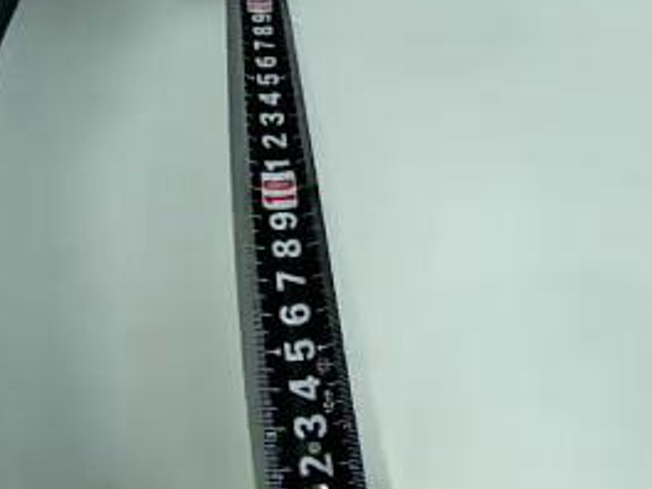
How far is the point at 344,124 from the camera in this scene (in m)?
0.177

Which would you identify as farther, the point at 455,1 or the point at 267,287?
the point at 455,1

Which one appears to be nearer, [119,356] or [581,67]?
[119,356]

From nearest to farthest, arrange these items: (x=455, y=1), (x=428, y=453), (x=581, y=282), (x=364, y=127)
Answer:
1. (x=428, y=453)
2. (x=581, y=282)
3. (x=364, y=127)
4. (x=455, y=1)

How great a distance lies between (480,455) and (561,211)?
0.084 m

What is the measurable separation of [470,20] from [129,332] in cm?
17.8

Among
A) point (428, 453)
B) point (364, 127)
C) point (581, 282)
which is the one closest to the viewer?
point (428, 453)

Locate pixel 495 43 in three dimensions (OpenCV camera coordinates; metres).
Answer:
(0.069, -0.083, 0.196)

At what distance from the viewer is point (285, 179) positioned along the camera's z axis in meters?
0.166

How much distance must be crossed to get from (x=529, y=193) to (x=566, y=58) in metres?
0.075

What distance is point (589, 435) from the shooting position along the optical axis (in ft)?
0.426

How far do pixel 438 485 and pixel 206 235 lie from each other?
0.100 m

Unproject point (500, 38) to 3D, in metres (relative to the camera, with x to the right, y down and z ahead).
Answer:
(0.072, -0.086, 0.197)

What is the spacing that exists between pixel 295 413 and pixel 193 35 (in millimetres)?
155

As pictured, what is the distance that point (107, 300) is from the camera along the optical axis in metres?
0.150

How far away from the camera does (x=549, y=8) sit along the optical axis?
0.207 m

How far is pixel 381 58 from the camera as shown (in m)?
0.191

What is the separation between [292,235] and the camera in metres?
0.157

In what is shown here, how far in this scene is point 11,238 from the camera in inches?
6.32

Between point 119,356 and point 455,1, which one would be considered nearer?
point 119,356

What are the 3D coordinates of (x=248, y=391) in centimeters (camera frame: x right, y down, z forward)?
(-2.1, 4.0, 13.7)

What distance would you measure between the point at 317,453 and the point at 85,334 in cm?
7.9

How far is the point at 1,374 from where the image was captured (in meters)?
0.139
